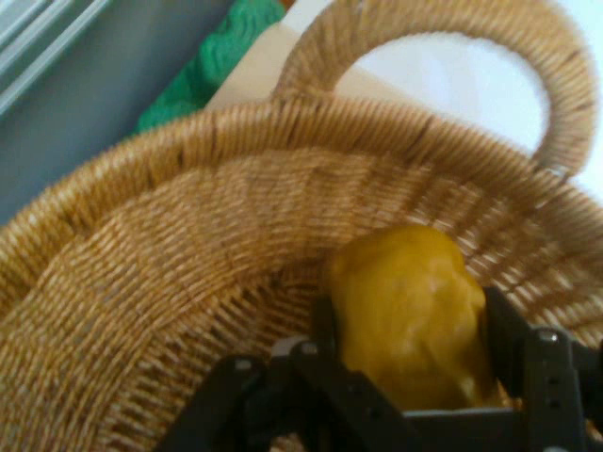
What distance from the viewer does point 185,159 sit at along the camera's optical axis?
0.667 ft

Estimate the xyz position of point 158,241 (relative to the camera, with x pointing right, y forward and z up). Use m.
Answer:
(-0.055, 0.218, -0.006)

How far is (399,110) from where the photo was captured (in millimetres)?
210

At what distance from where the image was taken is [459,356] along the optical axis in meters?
0.161

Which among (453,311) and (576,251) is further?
(576,251)

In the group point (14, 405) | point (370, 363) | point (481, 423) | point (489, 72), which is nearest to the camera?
point (481, 423)

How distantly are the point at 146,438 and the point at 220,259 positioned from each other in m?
0.075

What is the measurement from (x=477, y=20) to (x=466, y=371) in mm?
107

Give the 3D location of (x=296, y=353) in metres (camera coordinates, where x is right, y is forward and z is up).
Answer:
(-0.001, 0.131, -0.030)

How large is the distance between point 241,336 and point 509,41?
0.151 m

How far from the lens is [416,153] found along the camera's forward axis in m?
0.222

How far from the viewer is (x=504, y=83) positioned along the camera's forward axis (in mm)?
344

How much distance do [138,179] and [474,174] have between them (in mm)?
126

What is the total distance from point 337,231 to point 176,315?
7.6 centimetres

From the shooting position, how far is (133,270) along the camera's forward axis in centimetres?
21.9

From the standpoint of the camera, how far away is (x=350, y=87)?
33.0 centimetres

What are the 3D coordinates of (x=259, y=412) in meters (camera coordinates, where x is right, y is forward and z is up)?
(-0.010, 0.130, -0.043)

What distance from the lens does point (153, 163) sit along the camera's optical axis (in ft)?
0.646

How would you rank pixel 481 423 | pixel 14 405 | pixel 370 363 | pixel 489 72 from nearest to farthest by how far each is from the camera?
pixel 481 423 < pixel 370 363 < pixel 14 405 < pixel 489 72

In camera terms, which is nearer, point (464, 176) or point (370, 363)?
point (370, 363)

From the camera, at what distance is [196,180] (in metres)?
0.211

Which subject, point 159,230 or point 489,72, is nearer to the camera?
point 159,230

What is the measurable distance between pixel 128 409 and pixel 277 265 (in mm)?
82
